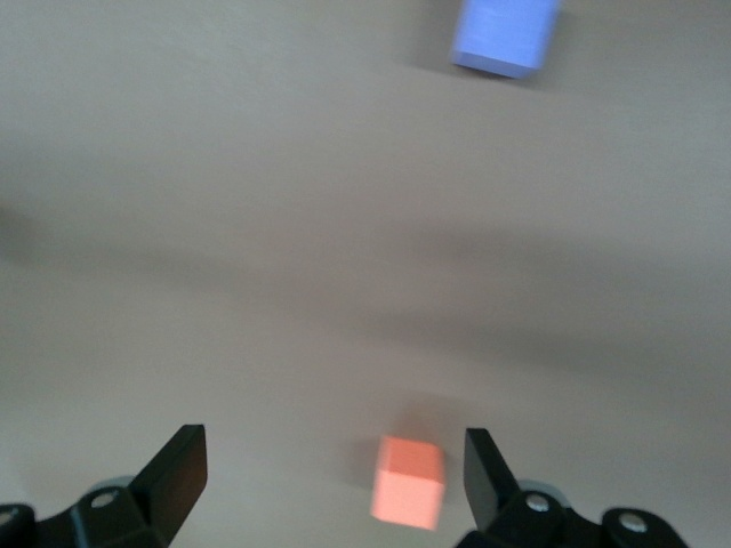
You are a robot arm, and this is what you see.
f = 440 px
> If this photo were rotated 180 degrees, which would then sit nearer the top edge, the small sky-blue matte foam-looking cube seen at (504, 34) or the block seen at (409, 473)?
the block
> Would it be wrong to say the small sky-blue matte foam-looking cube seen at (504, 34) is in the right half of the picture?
no
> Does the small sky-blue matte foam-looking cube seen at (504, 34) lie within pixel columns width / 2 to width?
yes
